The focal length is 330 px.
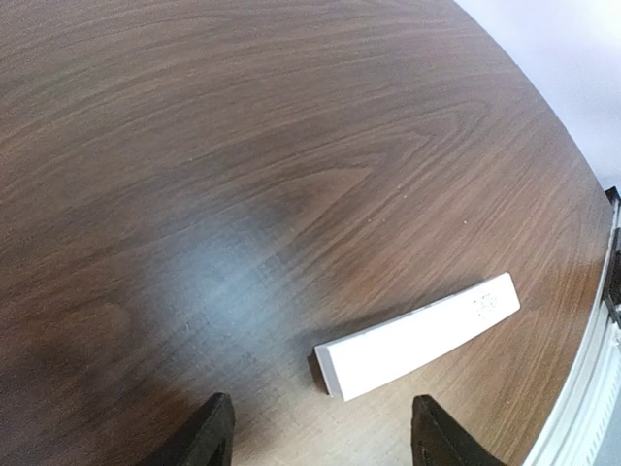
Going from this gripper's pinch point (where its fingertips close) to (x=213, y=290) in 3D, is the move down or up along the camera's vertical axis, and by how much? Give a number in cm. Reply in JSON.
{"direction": "up", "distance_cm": 2.8}

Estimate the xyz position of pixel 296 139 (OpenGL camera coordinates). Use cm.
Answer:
(-1.5, 7.0, -21.3)

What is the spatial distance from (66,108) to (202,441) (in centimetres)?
21.7

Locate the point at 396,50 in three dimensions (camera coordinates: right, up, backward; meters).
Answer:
(0.084, 0.206, -0.303)

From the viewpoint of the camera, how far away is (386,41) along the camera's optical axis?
1.003 feet

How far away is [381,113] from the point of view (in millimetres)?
254

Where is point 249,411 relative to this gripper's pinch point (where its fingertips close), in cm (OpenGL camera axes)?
(-3.6, -3.1, -5.4)

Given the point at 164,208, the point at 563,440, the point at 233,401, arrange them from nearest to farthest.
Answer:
the point at 233,401
the point at 164,208
the point at 563,440

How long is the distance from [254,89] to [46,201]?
0.519 ft

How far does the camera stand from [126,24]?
0.20 m

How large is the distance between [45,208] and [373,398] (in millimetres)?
217

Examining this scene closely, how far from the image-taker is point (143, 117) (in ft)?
0.58

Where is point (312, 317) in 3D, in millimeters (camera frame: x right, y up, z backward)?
(-3, -41, -176)

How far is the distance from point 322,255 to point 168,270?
0.285ft

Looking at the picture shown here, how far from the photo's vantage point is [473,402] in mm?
193

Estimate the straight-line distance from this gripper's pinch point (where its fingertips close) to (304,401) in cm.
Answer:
7.2

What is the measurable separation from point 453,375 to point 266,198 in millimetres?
167

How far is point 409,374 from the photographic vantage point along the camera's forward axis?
184mm

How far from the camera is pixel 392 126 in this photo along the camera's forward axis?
25.2cm

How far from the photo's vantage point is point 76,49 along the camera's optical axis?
17.5cm

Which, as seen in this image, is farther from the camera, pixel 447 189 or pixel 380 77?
pixel 380 77

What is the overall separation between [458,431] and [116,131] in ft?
0.73

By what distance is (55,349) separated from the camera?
12.0 cm

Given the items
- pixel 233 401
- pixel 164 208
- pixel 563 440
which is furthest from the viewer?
pixel 563 440

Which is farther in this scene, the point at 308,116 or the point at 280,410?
the point at 308,116

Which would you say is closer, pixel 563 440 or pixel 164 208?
pixel 164 208

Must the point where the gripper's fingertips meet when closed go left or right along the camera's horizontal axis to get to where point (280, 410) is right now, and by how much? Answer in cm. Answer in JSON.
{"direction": "left", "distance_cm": 2.0}
